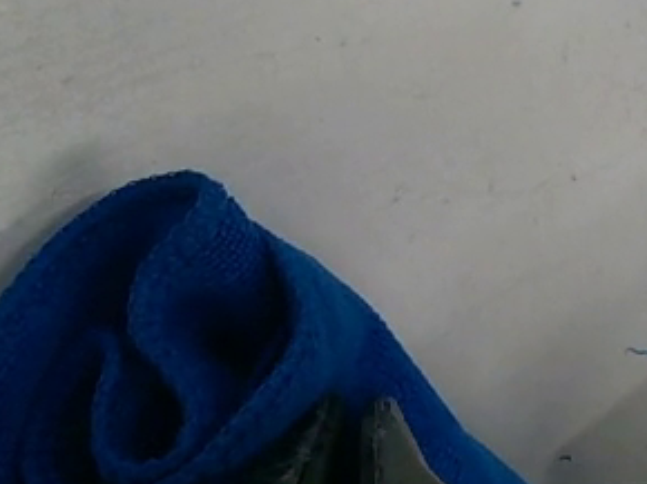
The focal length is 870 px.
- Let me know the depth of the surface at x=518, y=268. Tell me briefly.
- The camera is 21.2 cm from the surface at x=518, y=268.
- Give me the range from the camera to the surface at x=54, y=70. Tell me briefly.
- Roughly 14.0 cm.
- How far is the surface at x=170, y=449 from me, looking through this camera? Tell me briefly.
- Looks like 12.9 cm.
